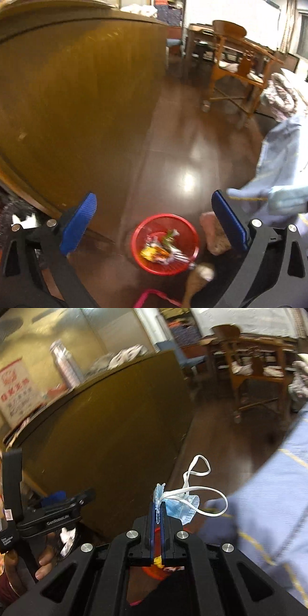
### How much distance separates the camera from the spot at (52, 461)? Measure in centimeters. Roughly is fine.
about 29 cm

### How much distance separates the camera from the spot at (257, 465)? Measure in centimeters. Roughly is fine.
about 70 cm

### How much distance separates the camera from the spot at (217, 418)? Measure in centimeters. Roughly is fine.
about 118 cm

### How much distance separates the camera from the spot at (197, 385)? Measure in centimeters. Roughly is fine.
about 206 cm

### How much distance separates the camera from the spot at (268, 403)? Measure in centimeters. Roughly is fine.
about 100 cm

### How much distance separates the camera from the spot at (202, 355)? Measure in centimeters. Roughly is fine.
about 208 cm

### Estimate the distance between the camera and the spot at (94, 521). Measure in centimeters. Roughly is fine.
about 39 cm

